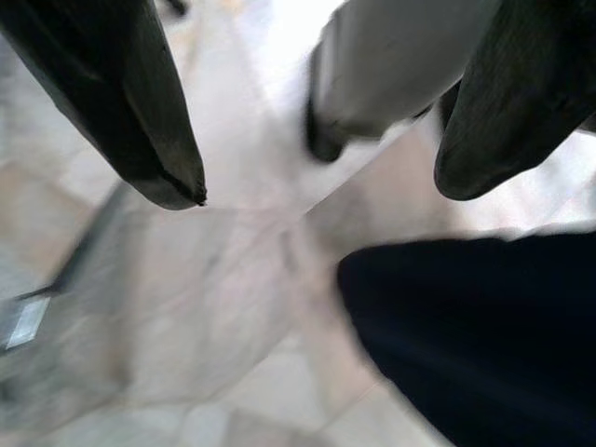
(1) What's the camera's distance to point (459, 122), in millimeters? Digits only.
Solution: 86
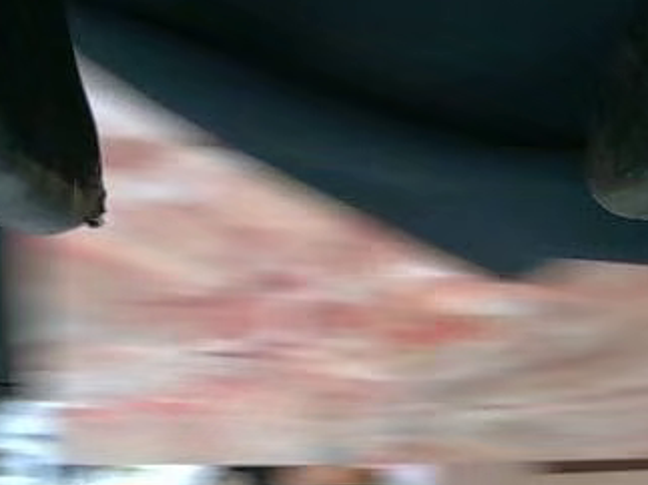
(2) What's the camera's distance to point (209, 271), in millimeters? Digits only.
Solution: 372
